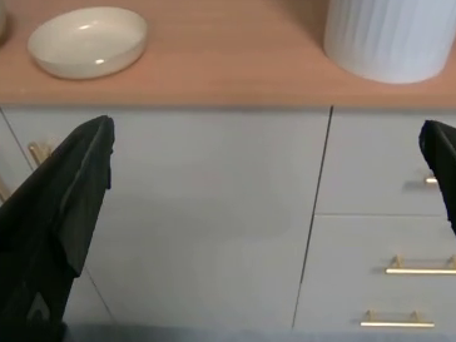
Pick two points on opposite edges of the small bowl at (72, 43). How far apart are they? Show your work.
Real size: about 12.3 cm
Endpoints: (28, 43), (144, 43)
Size in pixels = 144 - 28 = 116 px
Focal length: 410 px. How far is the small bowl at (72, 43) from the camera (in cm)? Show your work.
Distance from the camera = focal length * real size / size in pixels = 410 * 12.3 / 116 = 43.5 cm
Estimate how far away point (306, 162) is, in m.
0.475
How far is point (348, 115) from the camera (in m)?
0.424
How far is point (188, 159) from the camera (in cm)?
48.1
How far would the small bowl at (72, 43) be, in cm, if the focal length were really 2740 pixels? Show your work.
Distance from the camera = focal length * real size / size in pixels = 2740 * 12.3 / 116 = 290.5 cm
